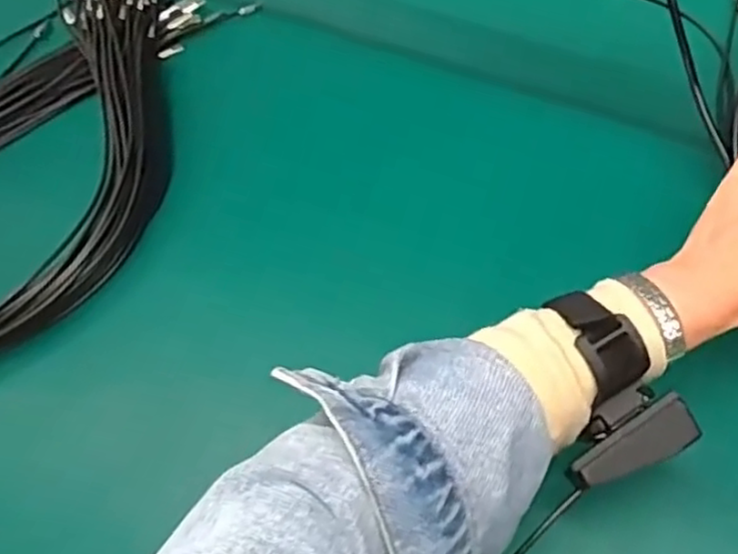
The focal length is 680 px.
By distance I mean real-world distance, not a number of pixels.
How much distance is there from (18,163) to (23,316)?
22.1 cm

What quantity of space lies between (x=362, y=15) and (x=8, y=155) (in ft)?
1.27

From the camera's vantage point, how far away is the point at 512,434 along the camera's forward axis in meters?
0.31

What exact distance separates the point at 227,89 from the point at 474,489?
533 millimetres

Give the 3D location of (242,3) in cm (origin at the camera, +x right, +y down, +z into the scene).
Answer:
(-13.4, -30.2, 76.0)

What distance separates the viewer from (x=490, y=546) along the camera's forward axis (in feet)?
1.08

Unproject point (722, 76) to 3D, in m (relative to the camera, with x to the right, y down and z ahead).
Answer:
(0.339, -0.191, 0.592)

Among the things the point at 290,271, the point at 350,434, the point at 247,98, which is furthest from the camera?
the point at 290,271

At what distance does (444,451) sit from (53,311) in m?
0.38

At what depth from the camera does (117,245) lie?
0.58 meters

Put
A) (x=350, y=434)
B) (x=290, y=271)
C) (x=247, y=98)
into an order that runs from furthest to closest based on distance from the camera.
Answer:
(x=290, y=271)
(x=247, y=98)
(x=350, y=434)

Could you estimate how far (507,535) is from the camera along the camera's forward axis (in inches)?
13.37

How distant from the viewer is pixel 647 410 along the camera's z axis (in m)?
0.35

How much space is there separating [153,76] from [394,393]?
0.48 metres

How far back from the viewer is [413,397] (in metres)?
0.31

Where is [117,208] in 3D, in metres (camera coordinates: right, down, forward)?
(-0.191, -0.057, 0.581)

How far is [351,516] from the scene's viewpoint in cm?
27.8

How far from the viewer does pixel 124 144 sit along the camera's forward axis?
60.0 centimetres

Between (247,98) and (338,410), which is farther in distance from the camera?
(247,98)

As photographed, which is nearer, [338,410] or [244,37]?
[338,410]

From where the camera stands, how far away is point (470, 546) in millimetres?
307

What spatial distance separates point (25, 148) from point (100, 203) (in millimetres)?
187
